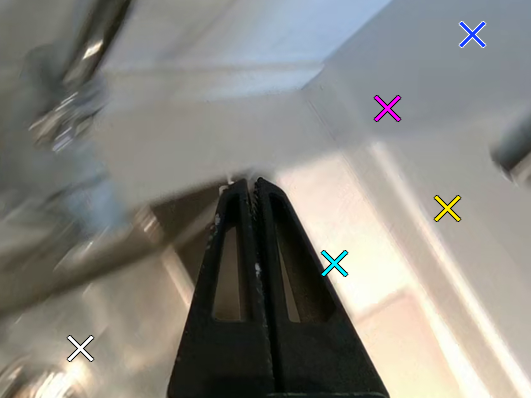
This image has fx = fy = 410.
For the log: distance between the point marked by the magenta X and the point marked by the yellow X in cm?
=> 14.2 centimetres
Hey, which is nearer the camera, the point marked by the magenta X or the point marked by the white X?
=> the point marked by the white X
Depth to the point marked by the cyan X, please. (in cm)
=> 50.6 centimetres
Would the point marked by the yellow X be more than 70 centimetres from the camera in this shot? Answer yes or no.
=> no
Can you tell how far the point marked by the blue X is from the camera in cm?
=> 47.6 centimetres
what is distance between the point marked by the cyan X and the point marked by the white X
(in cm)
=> 31.3 centimetres
